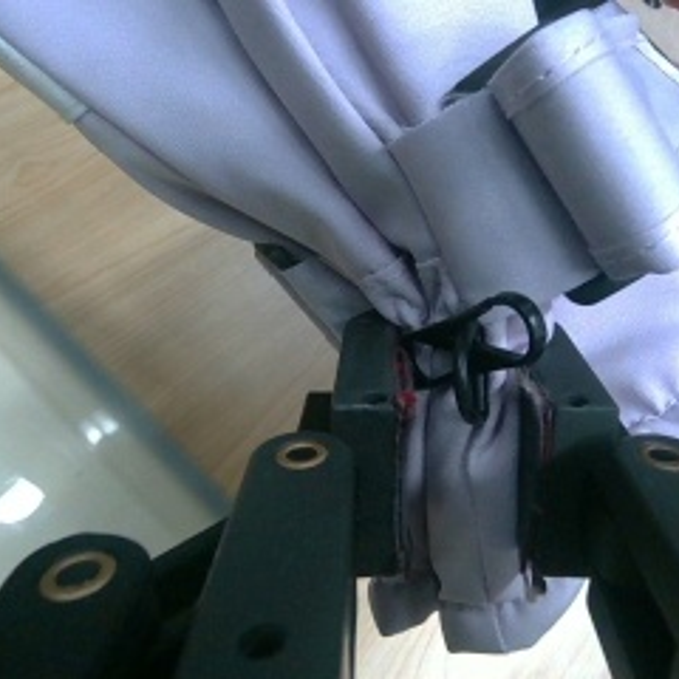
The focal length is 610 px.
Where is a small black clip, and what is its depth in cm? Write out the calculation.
Pixel: (454, 335)
Edge pixels: (418, 390), (545, 333)
Span in the image = √((545 - 418)² + (390 - 333)²) = 139 px
True span ≈ 2.1 cm
Distance from the camera = focal length × true span / span in the image = 610 × 2.1 / 139 = 9.2 cm
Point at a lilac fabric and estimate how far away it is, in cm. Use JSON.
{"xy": [564, 176], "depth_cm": 8.0}
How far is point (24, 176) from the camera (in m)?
0.280
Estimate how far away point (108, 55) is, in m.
0.093
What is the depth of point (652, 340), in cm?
10.6
